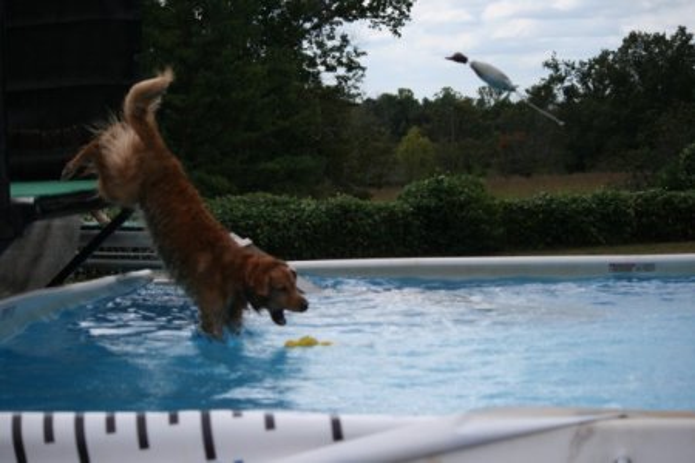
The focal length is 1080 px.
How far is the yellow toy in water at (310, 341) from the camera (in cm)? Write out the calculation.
Edges: (284, 344), (332, 342)
Real span ≈ 33.1 cm
Span in the image = √((332 − 284)² + (344 − 342)²) = 48 px
Depth = focal length × real span / span in the image = 1080 × 33.1 / 48 = 744.8 cm
